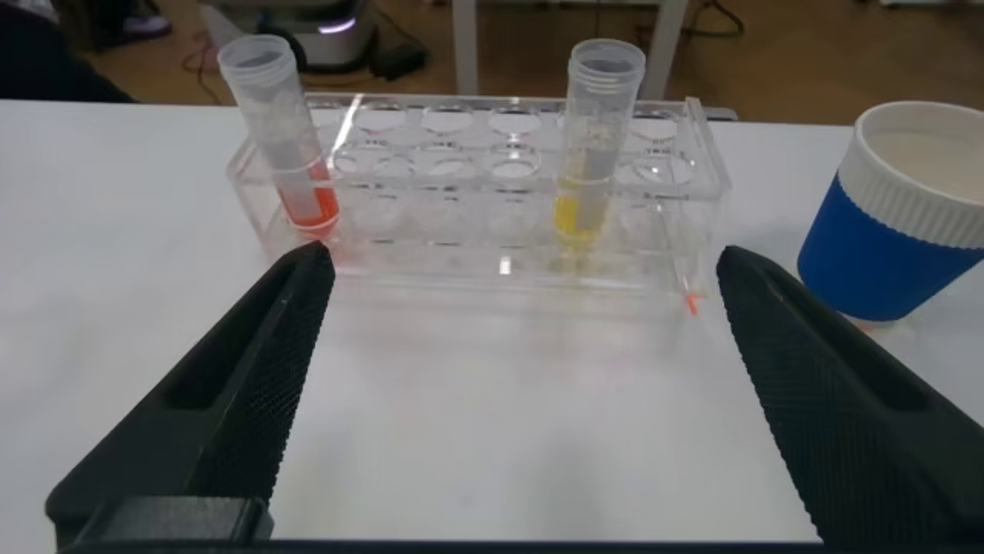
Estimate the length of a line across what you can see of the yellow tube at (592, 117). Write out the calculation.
Physical span ≈ 9.7 cm
Edges: (560, 240), (613, 40)
Span in the image = √((613 − 560)² + (240 − 40)²) = 207 px
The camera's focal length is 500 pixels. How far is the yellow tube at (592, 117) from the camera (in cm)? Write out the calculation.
Depth = focal length × physical span ÷ span in the image = 500 × 9.7 ÷ 207 = 23.4 cm
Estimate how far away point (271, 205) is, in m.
0.28
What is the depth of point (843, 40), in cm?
203.5
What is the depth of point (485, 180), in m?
0.24
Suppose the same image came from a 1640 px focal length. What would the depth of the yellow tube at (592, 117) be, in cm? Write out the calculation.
Depth = focal length × physical span ÷ span in the image = 1640 × 9.7 ÷ 207 = 76.9 cm
